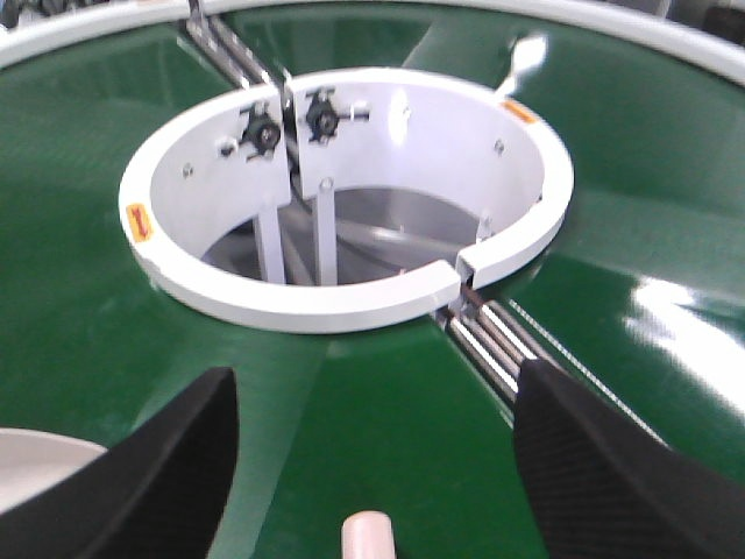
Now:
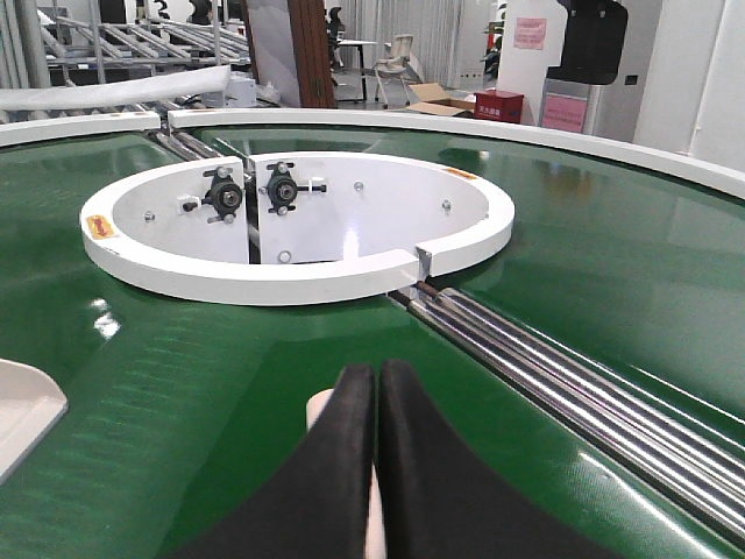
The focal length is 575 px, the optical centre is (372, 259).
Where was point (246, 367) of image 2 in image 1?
[287, 421]
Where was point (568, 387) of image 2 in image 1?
hidden
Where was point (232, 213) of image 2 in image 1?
[271, 149]
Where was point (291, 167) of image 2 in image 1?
[332, 93]
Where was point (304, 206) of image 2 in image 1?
[346, 134]
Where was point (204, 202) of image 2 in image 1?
[241, 142]
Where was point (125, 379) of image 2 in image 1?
hidden
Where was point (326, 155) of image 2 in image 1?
[370, 77]
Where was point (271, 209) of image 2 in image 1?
[312, 138]
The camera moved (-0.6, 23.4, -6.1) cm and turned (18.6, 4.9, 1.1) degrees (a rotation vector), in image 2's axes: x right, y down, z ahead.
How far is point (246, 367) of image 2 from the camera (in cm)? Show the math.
Same point in image 1: (287, 421)
Lens distortion: small
With the camera's turn undone = (287, 421) rotated by (-18.6, -4.9, -1.1) degrees = (222, 660)
Shift in y = 660 - 367 = 293 px
Pixels from centre = 660 - 259 = 401 px
Depth = (focal length * move down - pixels from centre * move ahead) / shift = (575 * 23.4 - 401 * (-6.1)) / 293 = (13455 - (-2446.1)) / 293 = 15901.1 / 293 = 54.3 cm
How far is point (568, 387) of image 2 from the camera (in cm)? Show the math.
Same point in image 1: hidden, so can't triangulate
Depth ≈ 53.3 cm
